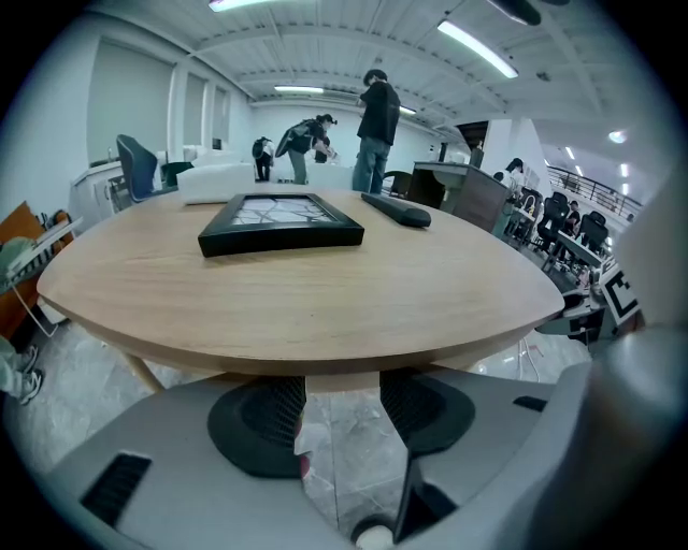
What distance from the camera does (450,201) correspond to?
103.1cm

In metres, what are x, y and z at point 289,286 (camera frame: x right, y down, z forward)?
(-0.025, 0.005, 0.076)

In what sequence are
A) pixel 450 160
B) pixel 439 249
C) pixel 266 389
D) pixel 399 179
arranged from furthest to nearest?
1. pixel 399 179
2. pixel 450 160
3. pixel 439 249
4. pixel 266 389

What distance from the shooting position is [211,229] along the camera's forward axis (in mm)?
84

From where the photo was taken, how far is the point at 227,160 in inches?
6.96

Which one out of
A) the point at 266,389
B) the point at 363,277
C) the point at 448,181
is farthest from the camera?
the point at 448,181

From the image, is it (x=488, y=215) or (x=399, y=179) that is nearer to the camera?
(x=488, y=215)

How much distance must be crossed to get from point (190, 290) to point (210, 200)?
0.670 feet

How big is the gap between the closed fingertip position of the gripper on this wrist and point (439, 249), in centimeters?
12.9

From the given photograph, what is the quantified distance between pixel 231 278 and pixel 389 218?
209 mm

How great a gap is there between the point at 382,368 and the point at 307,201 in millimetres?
192

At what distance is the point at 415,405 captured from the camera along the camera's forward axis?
60 mm

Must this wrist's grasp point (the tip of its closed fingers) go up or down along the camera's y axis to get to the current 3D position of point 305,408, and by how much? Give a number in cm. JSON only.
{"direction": "down", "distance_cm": 29.6}

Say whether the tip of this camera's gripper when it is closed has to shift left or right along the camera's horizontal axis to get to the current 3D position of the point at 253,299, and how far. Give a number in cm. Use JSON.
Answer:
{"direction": "left", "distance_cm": 4.7}

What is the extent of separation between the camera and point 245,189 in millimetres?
219

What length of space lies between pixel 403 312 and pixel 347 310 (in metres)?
0.027

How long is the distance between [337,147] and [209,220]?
533.1cm

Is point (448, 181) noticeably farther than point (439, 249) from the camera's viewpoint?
Yes

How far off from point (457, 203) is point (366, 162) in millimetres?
1079

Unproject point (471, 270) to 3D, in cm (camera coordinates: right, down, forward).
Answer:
(11.9, -0.5, 12.6)

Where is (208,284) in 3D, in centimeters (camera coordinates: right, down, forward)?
(-6.6, 0.4, 6.7)

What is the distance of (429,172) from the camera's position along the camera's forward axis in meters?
1.309

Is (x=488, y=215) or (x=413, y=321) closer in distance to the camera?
(x=413, y=321)

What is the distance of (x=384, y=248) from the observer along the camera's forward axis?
0.418ft

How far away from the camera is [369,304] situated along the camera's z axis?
7.4cm

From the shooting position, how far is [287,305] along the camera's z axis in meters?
0.066

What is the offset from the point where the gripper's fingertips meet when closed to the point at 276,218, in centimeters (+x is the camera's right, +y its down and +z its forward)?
(-6.0, -10.0, 1.1)
